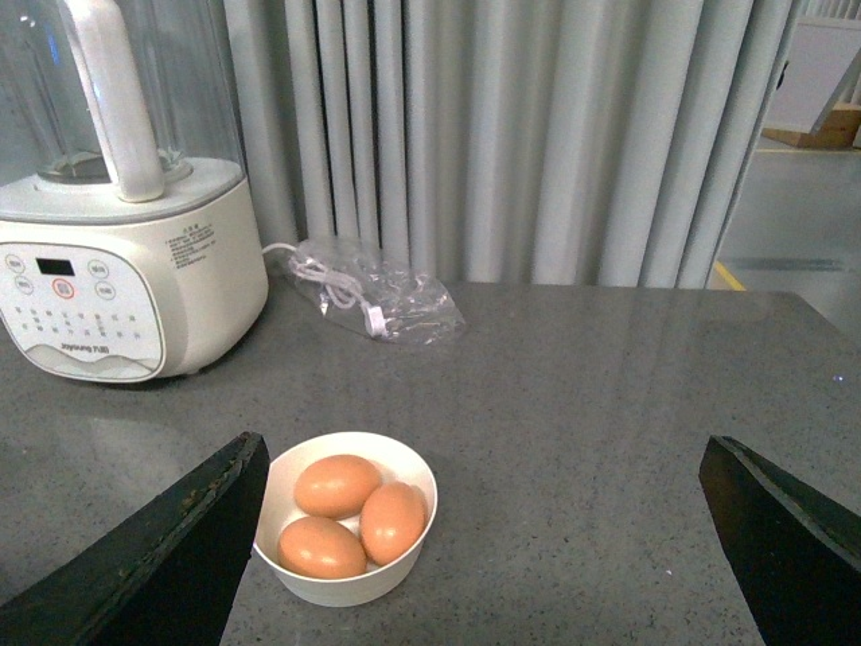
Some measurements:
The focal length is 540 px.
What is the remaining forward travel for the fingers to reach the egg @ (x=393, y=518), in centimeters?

15.1cm

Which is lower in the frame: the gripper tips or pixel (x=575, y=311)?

the gripper tips

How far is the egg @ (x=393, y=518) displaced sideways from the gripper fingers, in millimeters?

32mm to the left

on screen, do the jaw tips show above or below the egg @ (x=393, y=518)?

above

